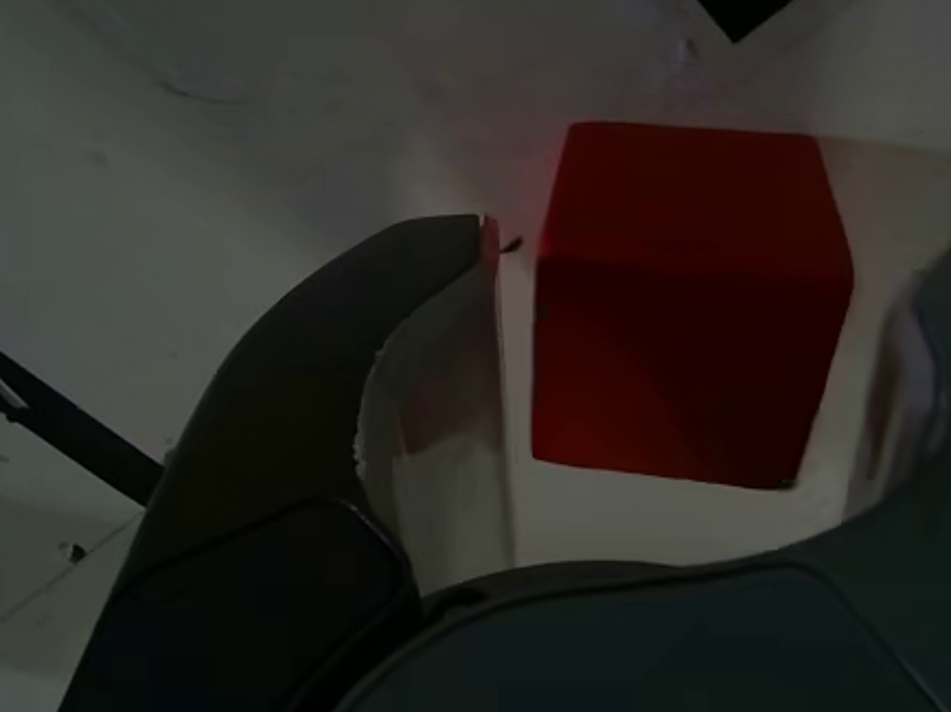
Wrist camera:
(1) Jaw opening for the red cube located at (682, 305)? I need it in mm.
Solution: About 38 mm across.
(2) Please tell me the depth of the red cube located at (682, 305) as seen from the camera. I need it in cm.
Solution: 10.7 cm, roughly.
